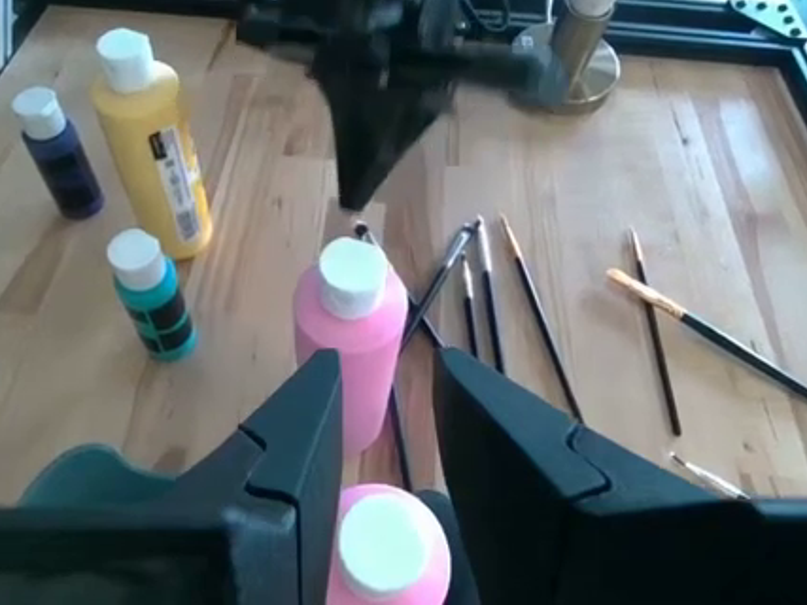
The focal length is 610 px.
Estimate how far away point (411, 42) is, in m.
0.308
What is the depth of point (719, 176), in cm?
49.6
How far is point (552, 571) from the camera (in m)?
0.062
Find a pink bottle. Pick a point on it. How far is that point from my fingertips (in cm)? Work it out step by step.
Where the fingertips would meet: pixel (398, 369), depth ≈ 10.9 cm
Pink bottle: pixel (350, 299), depth ≈ 23.9 cm
Forward = object depth - fingertip depth = 23.9 - 10.9 = 13.0 cm
Right of the fingertips ≈ -0.6 cm
Down from the fingertips ≈ -0.5 cm
Total distance = √(forward² + right² + down²) = √(13.0² + (-0.6)² + (-0.5)²) = 13.0 cm
